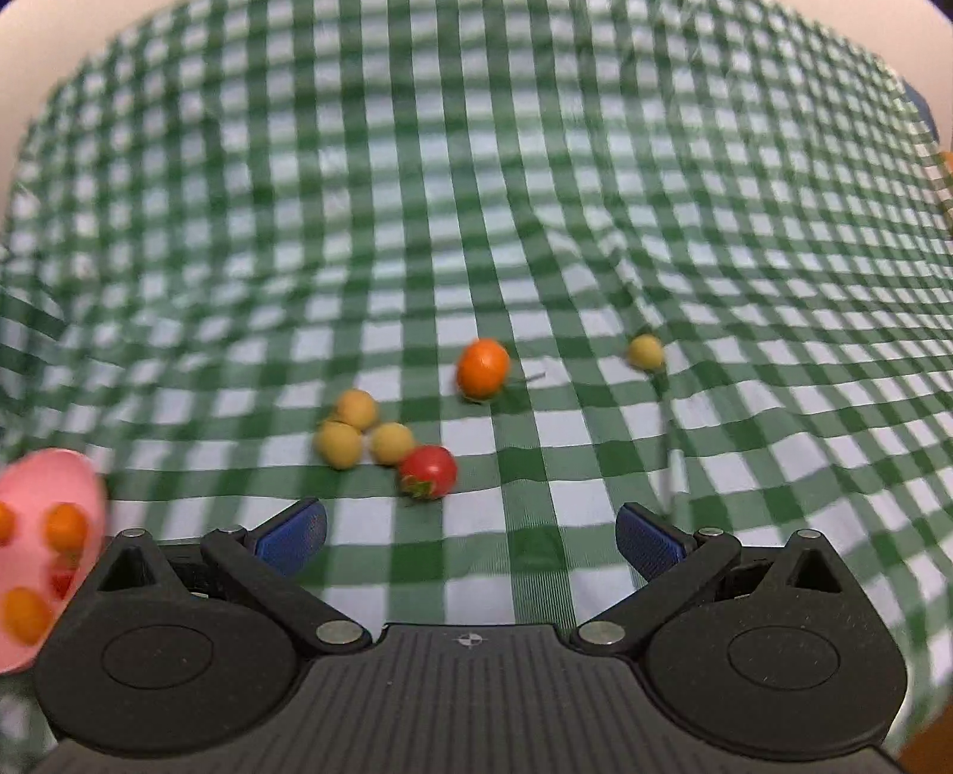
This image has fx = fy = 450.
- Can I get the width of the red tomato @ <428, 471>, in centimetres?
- 3.1 centimetres.
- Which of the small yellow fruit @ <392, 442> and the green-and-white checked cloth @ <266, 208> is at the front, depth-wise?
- The small yellow fruit.
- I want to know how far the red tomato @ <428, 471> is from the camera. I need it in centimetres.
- 22.8 centimetres.
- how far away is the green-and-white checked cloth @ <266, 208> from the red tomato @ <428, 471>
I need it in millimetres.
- 420 millimetres.
